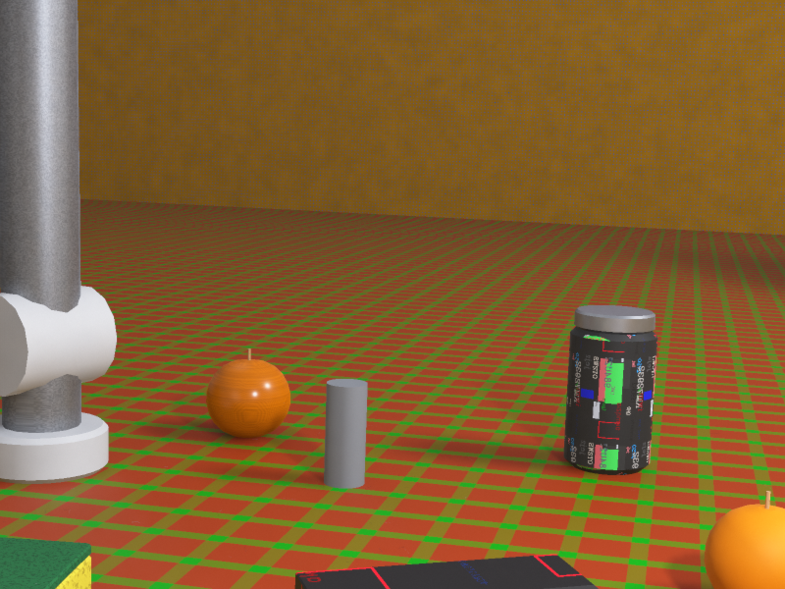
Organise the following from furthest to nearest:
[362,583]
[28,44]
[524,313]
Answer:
1. [524,313]
2. [28,44]
3. [362,583]

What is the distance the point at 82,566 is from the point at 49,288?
0.30 metres

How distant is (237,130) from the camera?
407.2 cm

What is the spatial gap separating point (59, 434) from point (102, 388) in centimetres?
33.2

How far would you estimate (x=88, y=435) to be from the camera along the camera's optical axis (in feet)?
3.11

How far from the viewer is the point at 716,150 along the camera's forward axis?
3.73 m

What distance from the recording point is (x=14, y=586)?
25.17 inches

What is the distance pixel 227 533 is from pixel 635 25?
317.9 centimetres

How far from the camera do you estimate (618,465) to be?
3.290ft

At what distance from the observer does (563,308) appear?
1969 millimetres

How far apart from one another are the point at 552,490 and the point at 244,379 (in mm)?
282

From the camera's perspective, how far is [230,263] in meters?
2.44

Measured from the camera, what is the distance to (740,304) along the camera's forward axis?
6.859 feet

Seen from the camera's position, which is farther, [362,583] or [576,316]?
[576,316]

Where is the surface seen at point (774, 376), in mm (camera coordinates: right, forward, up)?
(452, 1461, -97)

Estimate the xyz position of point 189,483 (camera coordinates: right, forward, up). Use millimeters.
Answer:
(-155, 946, -145)

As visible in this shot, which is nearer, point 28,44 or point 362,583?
point 362,583
